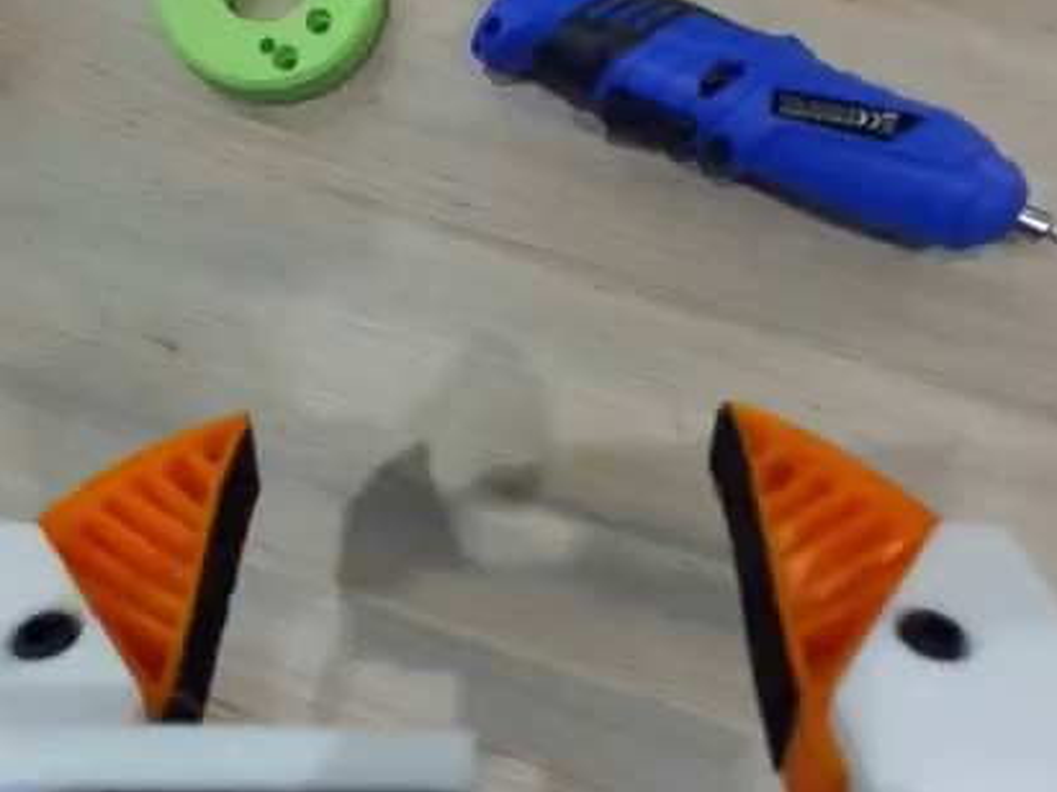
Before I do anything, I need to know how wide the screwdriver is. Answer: 0.051m.
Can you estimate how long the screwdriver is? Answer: 0.226m.
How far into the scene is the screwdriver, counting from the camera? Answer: 0.328m.
